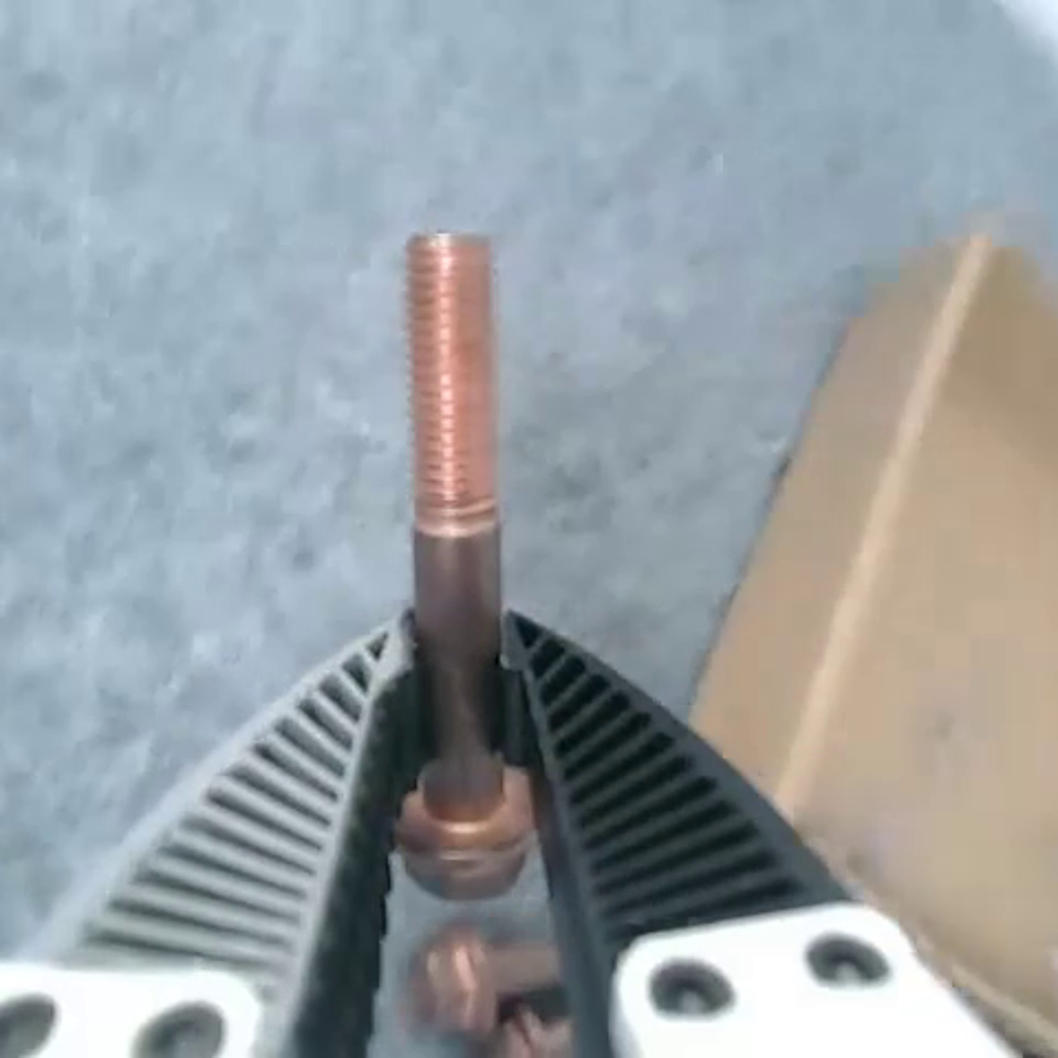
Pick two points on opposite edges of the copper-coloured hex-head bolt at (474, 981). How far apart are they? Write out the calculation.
Physical size ≈ 2.0 cm
Endpoints: (408, 967), (524, 993)
Size in pixels = sqrt((524 - 408)^2 + (993 - 967)^2) = 119 px
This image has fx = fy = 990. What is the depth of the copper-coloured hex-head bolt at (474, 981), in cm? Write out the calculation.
Distance = focal length * physical size / size in pixels = 990 * 2.0 / 119 = 16.6 cm
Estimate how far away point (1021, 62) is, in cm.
31.8
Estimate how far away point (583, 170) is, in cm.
23.4
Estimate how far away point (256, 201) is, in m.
0.20
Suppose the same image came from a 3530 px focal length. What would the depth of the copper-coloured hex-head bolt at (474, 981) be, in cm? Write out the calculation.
Distance = focal length * physical size / size in pixels = 3530 * 2.0 / 119 = 59.3 cm
